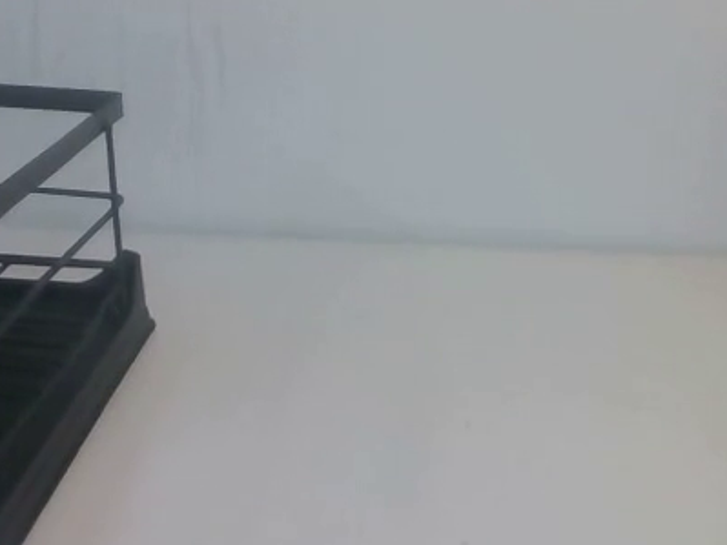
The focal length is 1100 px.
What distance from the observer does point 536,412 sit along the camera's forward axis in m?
0.54

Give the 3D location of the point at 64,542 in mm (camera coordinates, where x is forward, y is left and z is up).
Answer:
(427, 116, -105)

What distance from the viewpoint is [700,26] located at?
2.298 ft

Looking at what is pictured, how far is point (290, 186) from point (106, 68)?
5.47 inches

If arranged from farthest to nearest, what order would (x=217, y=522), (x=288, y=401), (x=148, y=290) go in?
(x=148, y=290)
(x=288, y=401)
(x=217, y=522)

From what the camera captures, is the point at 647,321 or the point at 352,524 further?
the point at 647,321

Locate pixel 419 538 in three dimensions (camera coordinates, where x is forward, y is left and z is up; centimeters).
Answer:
(43.4, -2.2, -10.6)

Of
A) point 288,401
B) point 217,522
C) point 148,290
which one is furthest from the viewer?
point 148,290

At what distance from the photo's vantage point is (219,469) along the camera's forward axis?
0.48m

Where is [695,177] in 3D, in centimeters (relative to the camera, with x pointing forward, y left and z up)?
(74.2, -22.3, 6.4)

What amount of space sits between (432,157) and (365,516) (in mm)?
349

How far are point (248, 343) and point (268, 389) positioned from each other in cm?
5.8

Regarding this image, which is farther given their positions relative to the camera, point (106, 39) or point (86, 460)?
point (106, 39)

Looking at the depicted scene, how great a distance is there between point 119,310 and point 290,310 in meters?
0.12

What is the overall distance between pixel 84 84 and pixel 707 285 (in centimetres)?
42.3

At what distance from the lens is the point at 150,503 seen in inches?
17.85

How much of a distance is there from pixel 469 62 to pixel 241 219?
0.19 m

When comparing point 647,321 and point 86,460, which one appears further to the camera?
point 647,321

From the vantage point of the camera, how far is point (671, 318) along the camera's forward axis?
2.165 feet

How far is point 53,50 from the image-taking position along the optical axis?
28.31 inches

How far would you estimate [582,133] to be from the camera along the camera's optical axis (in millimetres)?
733

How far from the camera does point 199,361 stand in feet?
1.91

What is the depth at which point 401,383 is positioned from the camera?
0.57 m
